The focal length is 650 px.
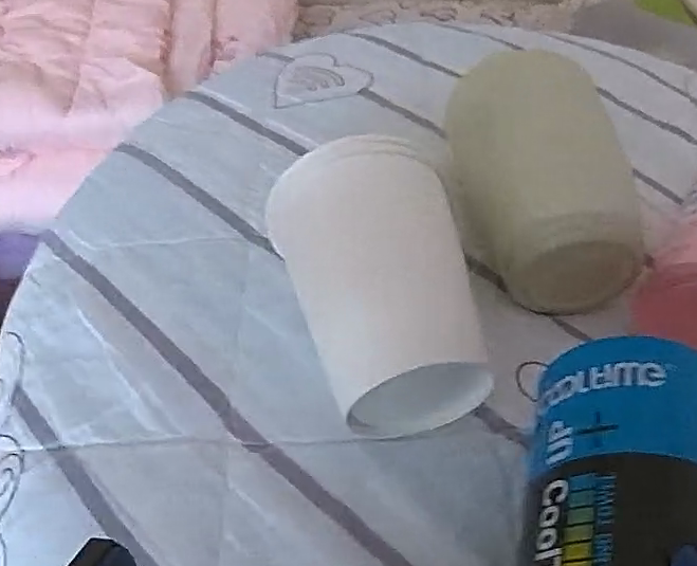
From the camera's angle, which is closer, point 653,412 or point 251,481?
point 653,412

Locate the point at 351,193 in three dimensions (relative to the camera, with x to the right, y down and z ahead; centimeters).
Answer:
(0.1, -3.1, 22.5)

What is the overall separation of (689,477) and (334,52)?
0.357 m

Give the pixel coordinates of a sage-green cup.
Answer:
(546,180)

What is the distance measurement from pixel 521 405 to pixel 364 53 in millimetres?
279

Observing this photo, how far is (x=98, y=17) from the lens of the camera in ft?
2.925

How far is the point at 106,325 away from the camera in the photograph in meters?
0.259

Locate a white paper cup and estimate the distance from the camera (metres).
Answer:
(377, 285), 0.209 metres

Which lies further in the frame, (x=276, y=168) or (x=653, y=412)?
(x=276, y=168)

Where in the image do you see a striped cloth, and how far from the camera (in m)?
(222, 507), 0.204 m

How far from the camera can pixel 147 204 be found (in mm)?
313

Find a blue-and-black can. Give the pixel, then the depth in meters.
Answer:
(624,539), 0.137 meters

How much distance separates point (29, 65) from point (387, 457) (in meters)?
0.807

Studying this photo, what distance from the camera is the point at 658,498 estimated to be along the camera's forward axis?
0.467 ft

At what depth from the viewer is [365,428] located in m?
0.223

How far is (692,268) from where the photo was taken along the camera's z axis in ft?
0.696

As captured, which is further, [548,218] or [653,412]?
[548,218]

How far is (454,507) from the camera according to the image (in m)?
0.205

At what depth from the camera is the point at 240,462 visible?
21.7 cm

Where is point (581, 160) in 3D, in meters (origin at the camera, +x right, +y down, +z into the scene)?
(0.092, -0.051, 0.247)

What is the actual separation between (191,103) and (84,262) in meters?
0.140
